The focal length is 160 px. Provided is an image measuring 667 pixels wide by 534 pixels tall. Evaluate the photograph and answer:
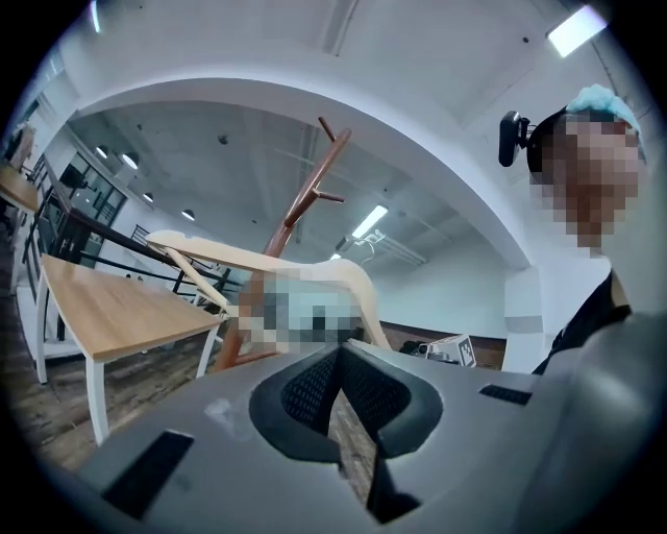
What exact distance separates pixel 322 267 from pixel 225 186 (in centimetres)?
512.1

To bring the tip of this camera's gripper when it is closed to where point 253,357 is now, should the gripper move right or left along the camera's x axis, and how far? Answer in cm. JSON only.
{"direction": "left", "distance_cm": 16.0}

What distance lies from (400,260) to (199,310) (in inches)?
161.46

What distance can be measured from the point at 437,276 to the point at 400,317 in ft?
3.800

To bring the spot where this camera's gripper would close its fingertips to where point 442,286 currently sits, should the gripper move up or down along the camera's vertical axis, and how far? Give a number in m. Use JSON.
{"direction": "down", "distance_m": 0.295}

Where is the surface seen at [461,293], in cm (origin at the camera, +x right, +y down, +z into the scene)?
(192.7, 42.0, 204.4)

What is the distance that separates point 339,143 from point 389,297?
3844 mm

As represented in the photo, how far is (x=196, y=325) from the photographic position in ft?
2.676

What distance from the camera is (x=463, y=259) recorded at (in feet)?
7.248

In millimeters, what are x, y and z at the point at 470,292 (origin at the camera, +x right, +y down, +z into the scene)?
(1976, 386, 1893)

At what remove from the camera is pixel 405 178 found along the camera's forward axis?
211.7cm

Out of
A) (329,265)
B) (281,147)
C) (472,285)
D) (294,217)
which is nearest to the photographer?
(329,265)

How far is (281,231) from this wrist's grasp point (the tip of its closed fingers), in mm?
249

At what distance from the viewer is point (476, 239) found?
2.046m

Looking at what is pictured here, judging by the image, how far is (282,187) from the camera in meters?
3.283

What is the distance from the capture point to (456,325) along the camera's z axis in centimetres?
190.8

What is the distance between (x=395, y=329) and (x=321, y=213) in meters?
3.217

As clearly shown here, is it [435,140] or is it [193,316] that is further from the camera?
[193,316]

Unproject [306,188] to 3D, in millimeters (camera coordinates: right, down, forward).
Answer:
(-66, -177, 331)

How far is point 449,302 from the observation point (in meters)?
2.183

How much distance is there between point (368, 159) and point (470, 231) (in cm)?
210.0

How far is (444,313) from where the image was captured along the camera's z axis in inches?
86.80

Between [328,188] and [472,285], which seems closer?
[472,285]

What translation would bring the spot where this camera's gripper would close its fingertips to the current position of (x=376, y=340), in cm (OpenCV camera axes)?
(5.3, 5.8, 11.0)

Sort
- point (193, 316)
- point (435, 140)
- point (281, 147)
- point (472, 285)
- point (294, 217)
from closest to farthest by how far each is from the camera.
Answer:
point (294, 217) < point (435, 140) < point (193, 316) < point (472, 285) < point (281, 147)

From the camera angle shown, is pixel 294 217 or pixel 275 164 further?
pixel 275 164

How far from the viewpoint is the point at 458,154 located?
830mm
